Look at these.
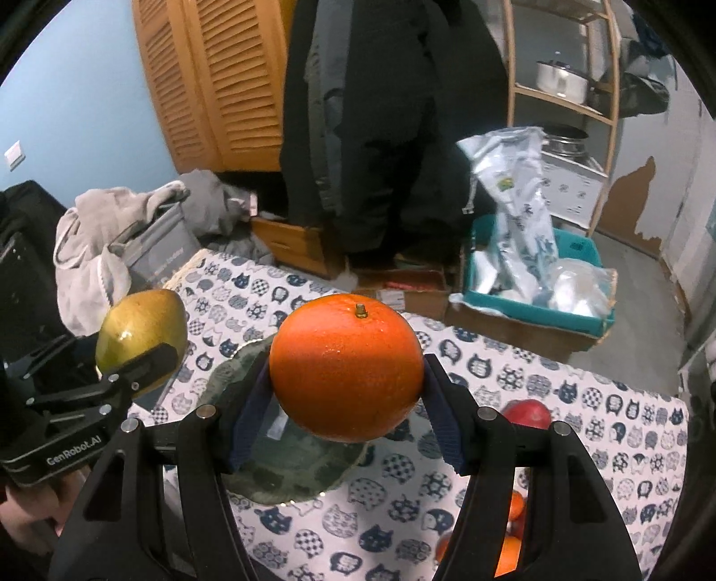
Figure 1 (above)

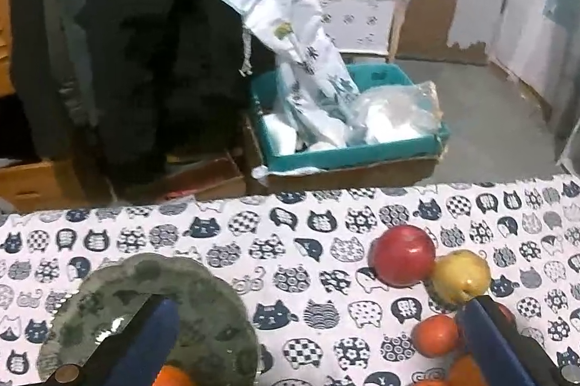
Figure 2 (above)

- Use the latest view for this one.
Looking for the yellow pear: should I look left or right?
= right
